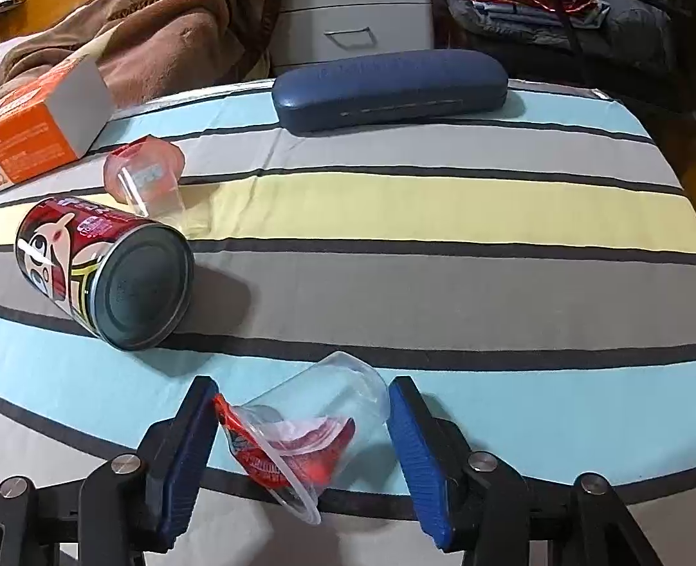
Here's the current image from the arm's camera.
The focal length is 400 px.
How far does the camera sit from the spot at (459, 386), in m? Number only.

0.128

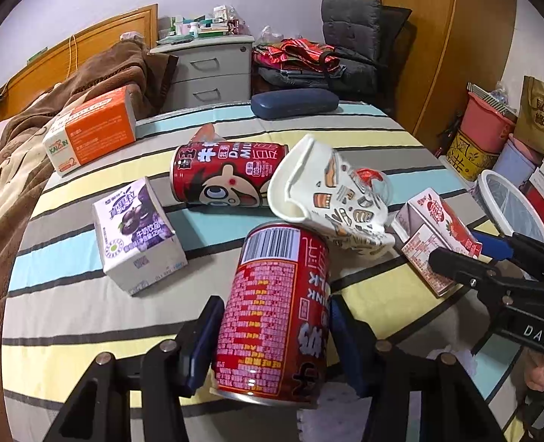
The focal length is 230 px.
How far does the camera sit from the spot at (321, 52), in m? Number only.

0.611

